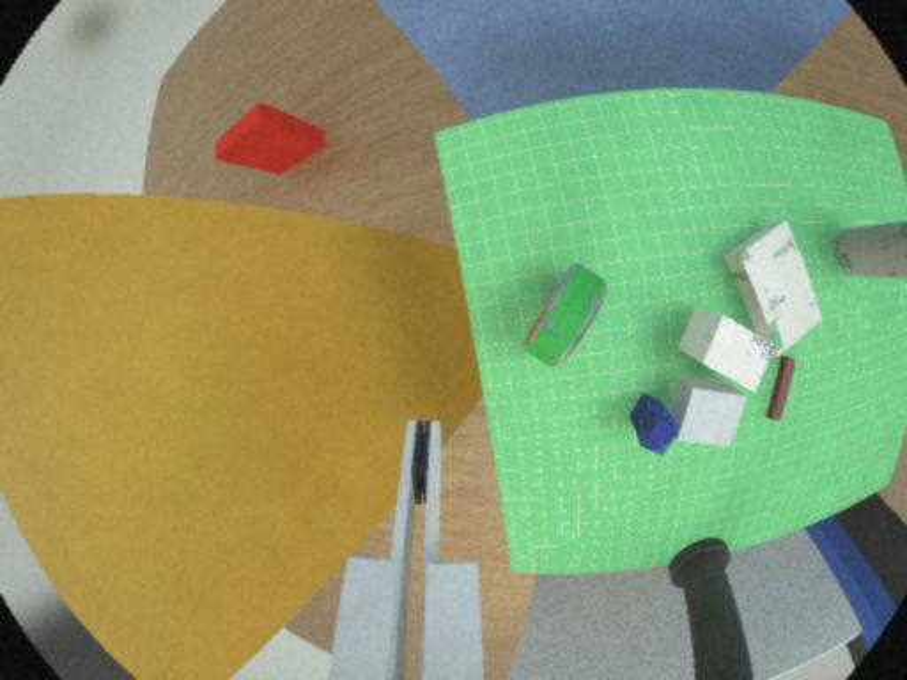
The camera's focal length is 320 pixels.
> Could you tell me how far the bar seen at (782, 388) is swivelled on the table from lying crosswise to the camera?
~87 deg.
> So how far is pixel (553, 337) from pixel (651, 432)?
~11.8 cm.
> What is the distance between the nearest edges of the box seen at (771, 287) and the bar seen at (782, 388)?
~2.0 cm.
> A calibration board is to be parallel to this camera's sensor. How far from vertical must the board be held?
~67 deg.
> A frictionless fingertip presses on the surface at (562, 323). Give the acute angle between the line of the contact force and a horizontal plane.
~88 deg.
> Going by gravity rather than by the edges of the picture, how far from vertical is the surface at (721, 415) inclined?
~90 deg.
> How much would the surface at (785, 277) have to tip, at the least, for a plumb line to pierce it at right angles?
~0 deg.
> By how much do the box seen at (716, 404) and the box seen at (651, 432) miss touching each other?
~1.1 cm.
